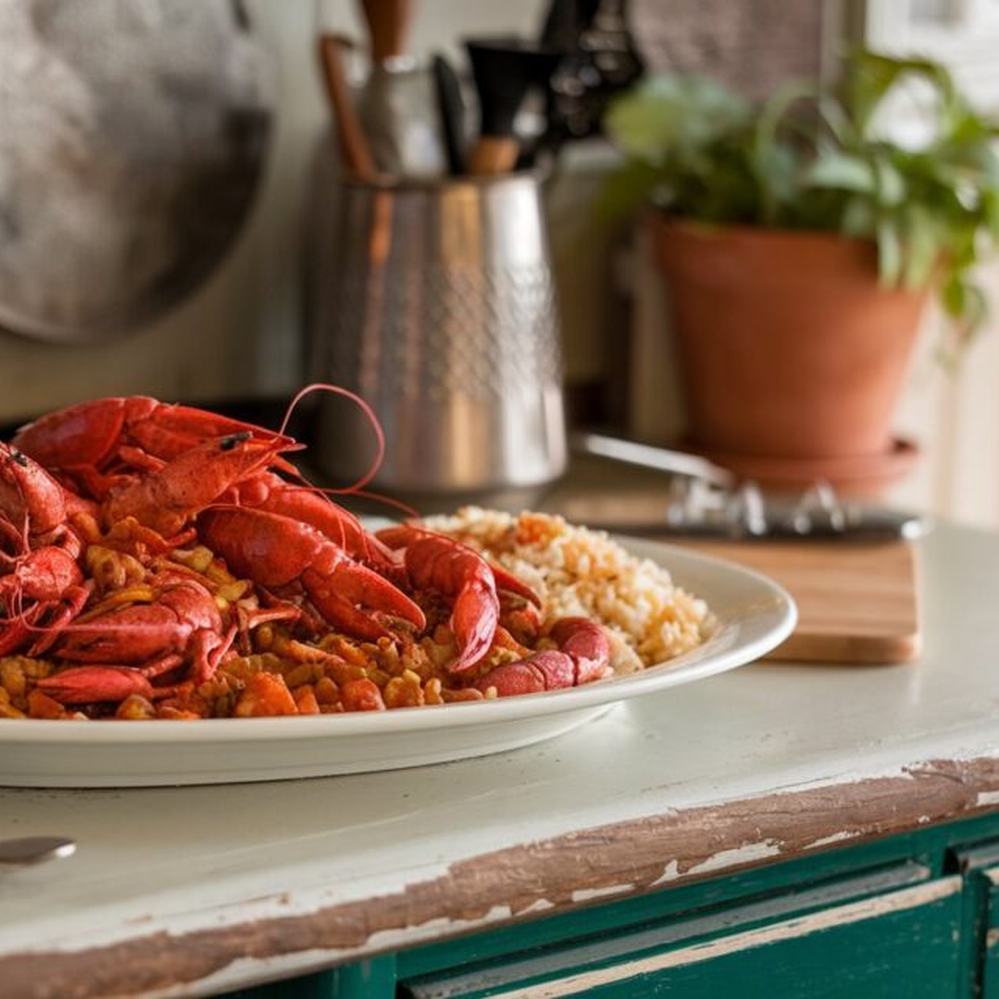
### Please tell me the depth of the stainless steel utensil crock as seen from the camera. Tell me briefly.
1.44 metres, roughly.

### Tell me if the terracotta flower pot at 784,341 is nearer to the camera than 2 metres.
yes

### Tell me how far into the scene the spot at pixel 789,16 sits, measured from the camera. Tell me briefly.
1.76 metres from the camera.

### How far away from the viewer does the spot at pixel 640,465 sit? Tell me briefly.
Roughly 1.62 metres.

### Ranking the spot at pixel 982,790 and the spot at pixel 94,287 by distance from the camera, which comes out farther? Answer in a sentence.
The spot at pixel 94,287 is more distant.

